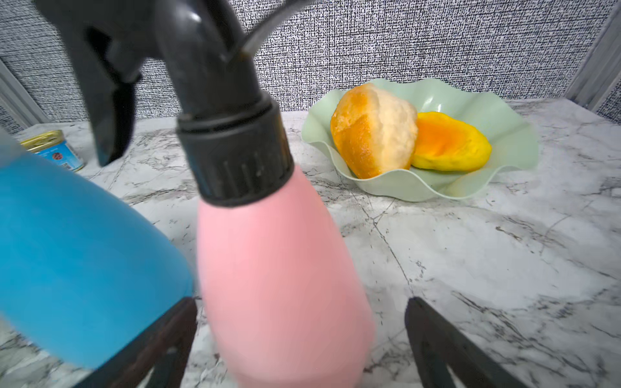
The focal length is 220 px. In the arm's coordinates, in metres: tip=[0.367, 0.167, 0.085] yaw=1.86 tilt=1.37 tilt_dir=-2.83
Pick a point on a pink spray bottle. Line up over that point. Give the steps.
Pink spray bottle: pixel (278, 269)
Spot straight below the gripper: (304, 312)
Error right in the image ≈ -0.005 m
Error up in the image ≈ -0.002 m
Image right, in the arm's axes = (cos(yaw), sin(yaw)) = (cos(1.86), sin(1.86)) = (-0.285, 0.958)
Image up, in the arm's axes = (-sin(yaw), cos(yaw)) = (-0.958, -0.285)
Move = error right × image right + error up × image up = -0.005 × (-0.285, 0.958) + (-0.002) × (-0.958, -0.285) = (0.003, -0.004) m
New position = tip + move = (0.367, 0.167) + (0.003, -0.004) = (0.370, 0.163) m
Length of the move = √(0.003² + (-0.004)²) = 0.005 m
Lined up before moving (within 0.02 m)? 0.005 < 0.02, so yes
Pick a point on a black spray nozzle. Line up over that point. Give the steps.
Black spray nozzle: pixel (188, 67)
Spot straight below the gripper: (304, 312)
Error right in the image ≈ -0.018 m
Error up in the image ≈ 0.015 m
Image right, in the arm's axes = (cos(yaw), sin(yaw)) = (cos(1.86), sin(1.86)) = (-0.285, 0.958)
Image up, in the arm's axes = (-sin(yaw), cos(yaw)) = (-0.958, -0.285)
Move = error right × image right + error up × image up = -0.018 × (-0.285, 0.958) + 0.015 × (-0.958, -0.285) = (-0.009, -0.022) m
New position = tip + move = (0.367, 0.167) + (-0.009, -0.022) = (0.358, 0.145) m
Length of the move = √((-0.009)² + (-0.022)²) = 0.024 m
Lined up before moving (within 0.02 m)? 0.024 ≥ 0.02, so no
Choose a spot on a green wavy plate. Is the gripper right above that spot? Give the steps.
Green wavy plate: pixel (487, 110)
Spot straight below the gripper: (304, 312)
Error right in the image ≈ 0.210 m
Error up in the image ≈ 0.204 m
Image right, in the arm's axes = (cos(yaw), sin(yaw)) = (cos(1.86), sin(1.86)) = (-0.285, 0.958)
Image up, in the arm's axes = (-sin(yaw), cos(yaw)) = (-0.958, -0.285)
Move = error right × image right + error up × image up = 0.210 × (-0.285, 0.958) + 0.204 × (-0.958, -0.285) = (-0.255, 0.143) m
New position = tip + move = (0.367, 0.167) + (-0.255, 0.143) = (0.112, 0.310) m
Length of the move = √((-0.255)² + 0.143²) = 0.292 m
Lined up (within 0.02 m)? 0.292 ≥ 0.02, so no
